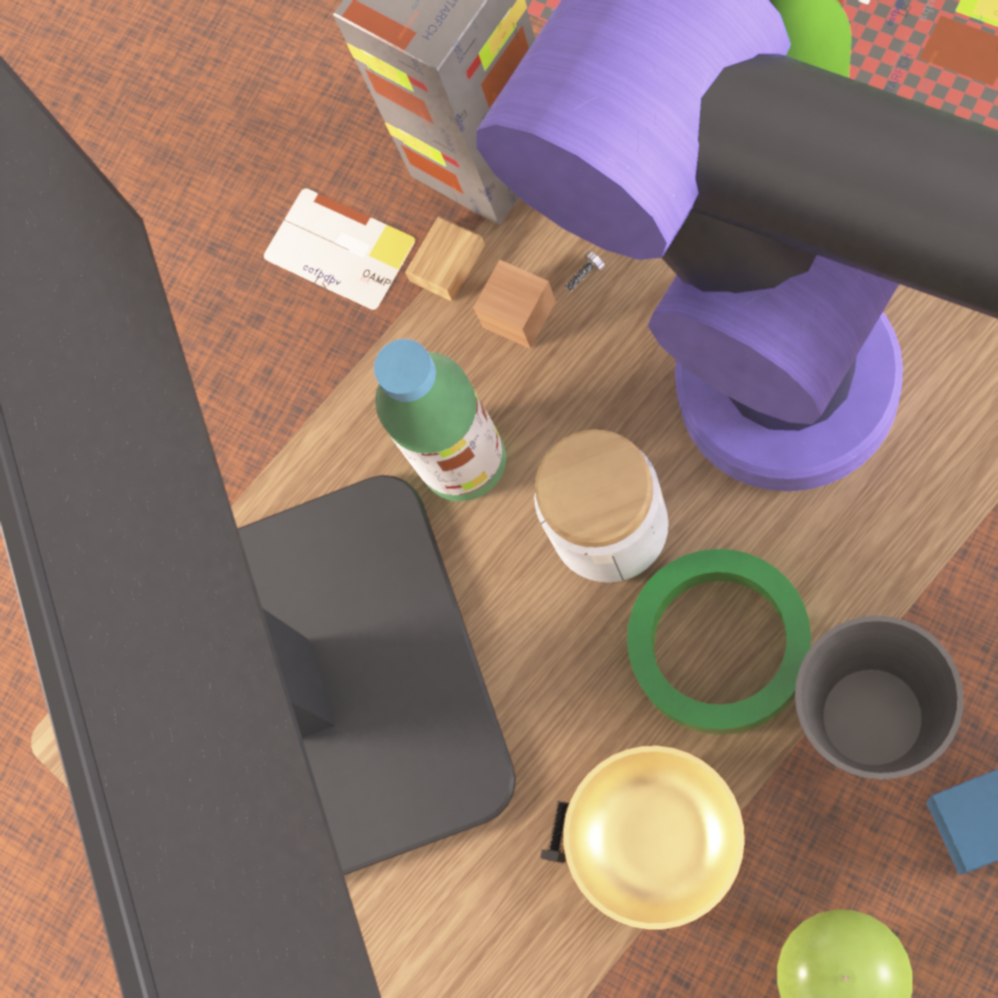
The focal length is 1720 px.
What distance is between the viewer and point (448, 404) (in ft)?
3.00

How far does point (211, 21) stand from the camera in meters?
1.16

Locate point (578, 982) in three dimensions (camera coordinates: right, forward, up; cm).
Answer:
(4.4, 95.7, -26.9)

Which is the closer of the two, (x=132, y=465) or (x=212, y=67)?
(x=132, y=465)

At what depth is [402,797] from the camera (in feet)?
3.25

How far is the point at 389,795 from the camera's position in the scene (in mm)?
991

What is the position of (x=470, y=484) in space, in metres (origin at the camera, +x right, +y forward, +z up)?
(-0.017, 1.012, 0.009)

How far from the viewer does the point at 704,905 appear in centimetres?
93.4

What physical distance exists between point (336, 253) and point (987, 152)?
1.585 feet

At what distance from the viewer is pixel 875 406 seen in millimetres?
978

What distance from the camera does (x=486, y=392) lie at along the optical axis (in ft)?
3.47

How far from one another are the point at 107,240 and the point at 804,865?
0.50 metres

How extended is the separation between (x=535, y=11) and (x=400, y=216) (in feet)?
3.19

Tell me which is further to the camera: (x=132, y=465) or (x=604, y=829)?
(x=604, y=829)

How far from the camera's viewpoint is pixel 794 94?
2.391ft

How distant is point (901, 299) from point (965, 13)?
3.282 feet

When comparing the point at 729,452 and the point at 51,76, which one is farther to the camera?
the point at 51,76
